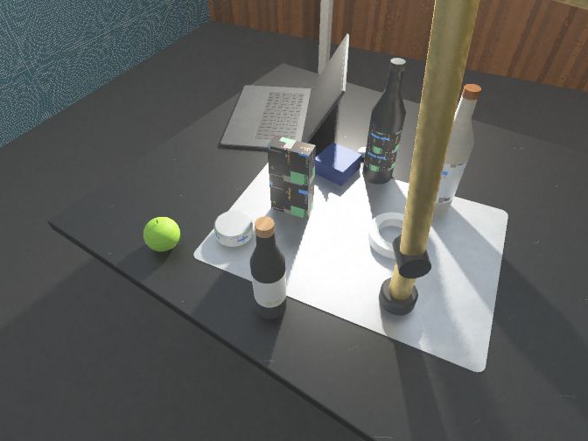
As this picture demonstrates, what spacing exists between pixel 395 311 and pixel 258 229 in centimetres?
32.0

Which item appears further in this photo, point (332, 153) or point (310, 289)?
point (332, 153)

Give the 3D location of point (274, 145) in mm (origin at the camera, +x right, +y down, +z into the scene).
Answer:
(-40, -154, 823)

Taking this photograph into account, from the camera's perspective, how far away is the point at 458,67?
42.1 centimetres

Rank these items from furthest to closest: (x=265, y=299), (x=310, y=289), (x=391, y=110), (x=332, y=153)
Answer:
(x=332, y=153) > (x=391, y=110) > (x=310, y=289) > (x=265, y=299)

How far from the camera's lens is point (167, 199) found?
0.982 metres

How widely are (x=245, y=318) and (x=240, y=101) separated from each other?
77.1 cm

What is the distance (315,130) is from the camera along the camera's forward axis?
105.1 cm

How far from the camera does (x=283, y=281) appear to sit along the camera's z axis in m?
0.692

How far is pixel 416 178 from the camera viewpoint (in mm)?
540

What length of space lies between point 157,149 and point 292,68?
61.5 cm

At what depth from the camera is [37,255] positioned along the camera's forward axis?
2.001m

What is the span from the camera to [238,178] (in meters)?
1.038

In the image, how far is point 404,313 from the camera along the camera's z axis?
2.461 feet

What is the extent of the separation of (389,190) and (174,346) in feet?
3.790

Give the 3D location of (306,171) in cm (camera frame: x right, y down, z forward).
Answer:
(2.6, -10.2, 82.9)

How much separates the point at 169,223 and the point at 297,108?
0.602 meters

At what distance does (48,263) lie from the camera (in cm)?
196.3

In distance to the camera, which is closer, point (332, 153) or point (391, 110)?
point (391, 110)

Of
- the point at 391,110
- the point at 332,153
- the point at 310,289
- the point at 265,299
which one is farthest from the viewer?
the point at 332,153

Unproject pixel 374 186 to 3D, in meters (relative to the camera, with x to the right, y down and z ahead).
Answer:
(0.204, -0.085, 1.009)
